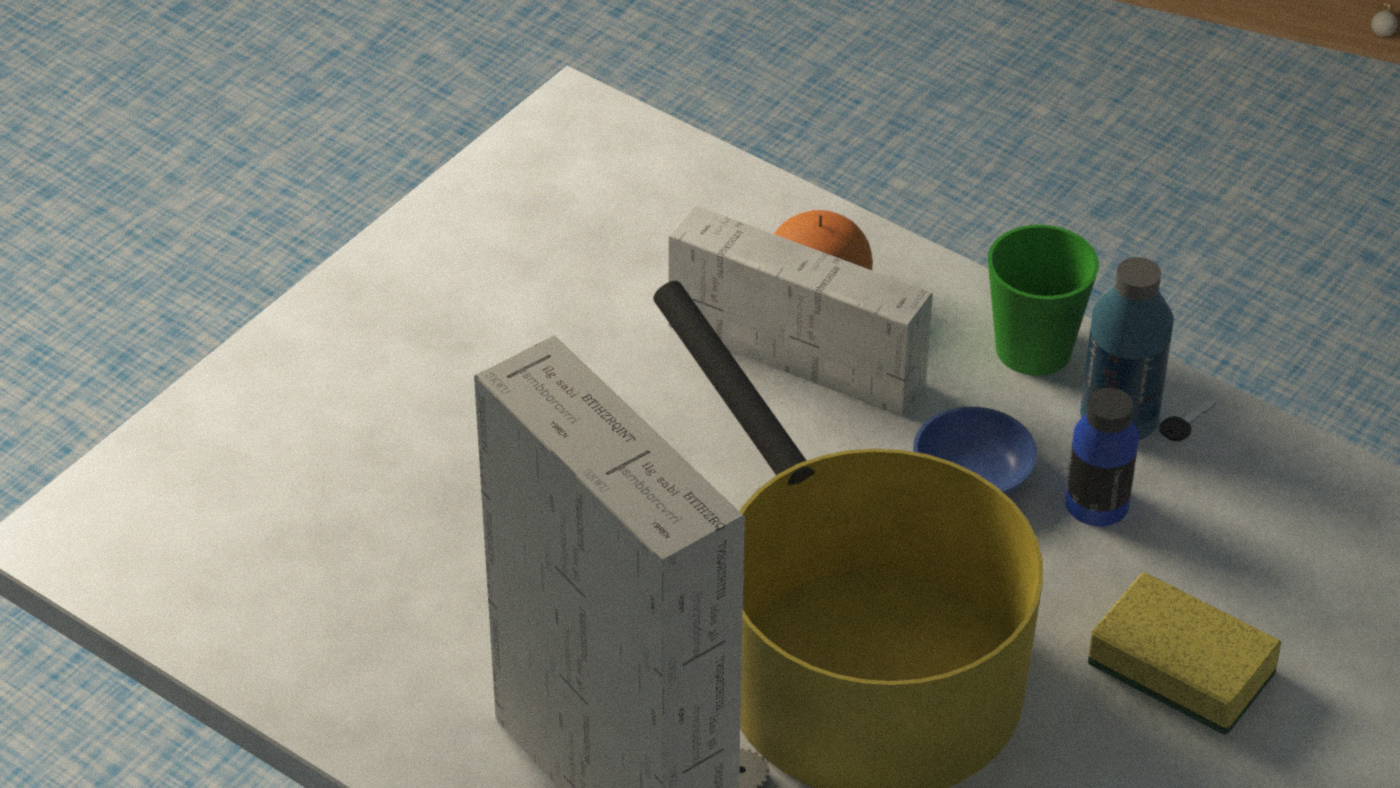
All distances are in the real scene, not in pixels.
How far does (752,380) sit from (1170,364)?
301 mm

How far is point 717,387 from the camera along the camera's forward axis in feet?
6.876

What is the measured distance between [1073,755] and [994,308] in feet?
1.208

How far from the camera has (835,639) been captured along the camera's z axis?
2094mm

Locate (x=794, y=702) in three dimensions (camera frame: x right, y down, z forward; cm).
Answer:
(5.8, 19.0, 196.2)

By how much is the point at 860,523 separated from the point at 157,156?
165.4 centimetres

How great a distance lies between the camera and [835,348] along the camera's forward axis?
7.338ft

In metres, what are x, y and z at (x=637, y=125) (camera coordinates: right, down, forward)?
(-0.049, -0.208, 2.475)

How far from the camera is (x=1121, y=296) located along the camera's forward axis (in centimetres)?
216.0

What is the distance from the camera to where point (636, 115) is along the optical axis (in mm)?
2484

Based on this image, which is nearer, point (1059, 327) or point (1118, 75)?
point (1059, 327)

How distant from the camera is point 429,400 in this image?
88.87 inches

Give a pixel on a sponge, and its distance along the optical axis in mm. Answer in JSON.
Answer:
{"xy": [1184, 653], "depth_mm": 2050}

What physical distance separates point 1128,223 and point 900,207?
249 mm

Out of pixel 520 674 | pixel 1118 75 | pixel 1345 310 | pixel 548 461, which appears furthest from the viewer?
pixel 1118 75

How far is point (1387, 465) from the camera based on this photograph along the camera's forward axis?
221.6 cm

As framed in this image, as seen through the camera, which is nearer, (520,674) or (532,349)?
(532,349)

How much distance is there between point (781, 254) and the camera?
7.337 feet

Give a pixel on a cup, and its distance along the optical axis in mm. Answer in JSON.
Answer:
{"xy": [1039, 295], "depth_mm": 2298}
